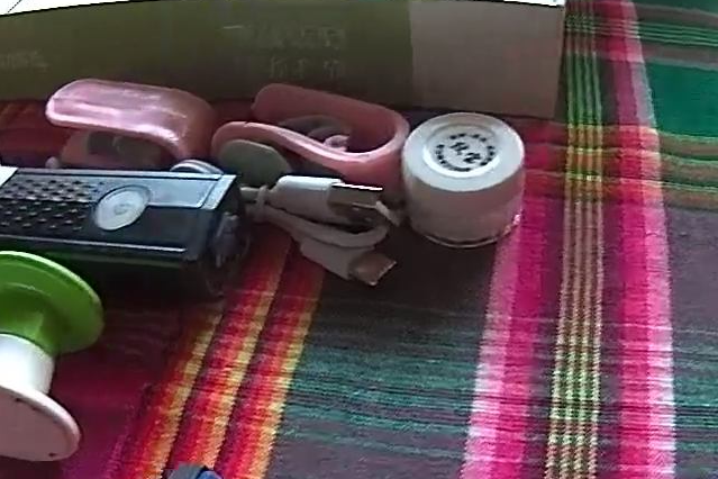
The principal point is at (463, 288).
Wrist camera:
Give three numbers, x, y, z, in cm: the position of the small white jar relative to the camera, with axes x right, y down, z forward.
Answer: (0.1, -2.3, 14.3)
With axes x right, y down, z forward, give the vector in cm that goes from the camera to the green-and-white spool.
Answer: (-8.2, 1.2, 11.2)
